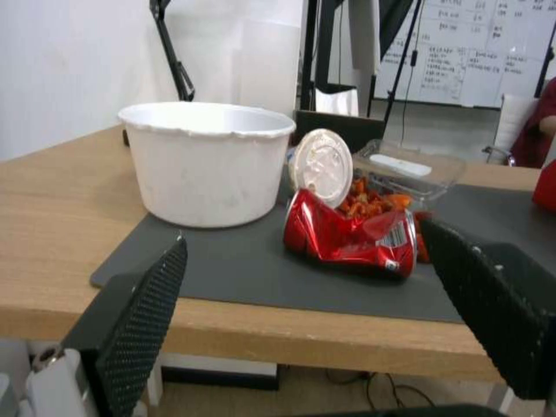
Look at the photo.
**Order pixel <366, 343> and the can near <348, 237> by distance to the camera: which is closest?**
Pixel <366, 343>.

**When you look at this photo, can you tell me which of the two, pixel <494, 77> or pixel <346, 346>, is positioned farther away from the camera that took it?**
Pixel <494, 77>.

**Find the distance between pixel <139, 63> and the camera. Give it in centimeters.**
78.0 centimetres.

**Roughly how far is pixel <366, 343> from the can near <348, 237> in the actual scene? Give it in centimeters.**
9.9 centimetres.

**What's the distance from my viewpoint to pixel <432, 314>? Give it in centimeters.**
24.2 centimetres.

